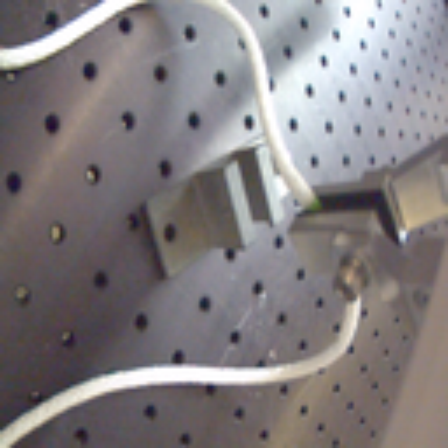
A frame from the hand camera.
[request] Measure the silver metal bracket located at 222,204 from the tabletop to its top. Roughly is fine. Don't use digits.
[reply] three centimetres
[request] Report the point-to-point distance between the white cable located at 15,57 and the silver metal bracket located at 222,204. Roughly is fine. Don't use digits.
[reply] ten centimetres
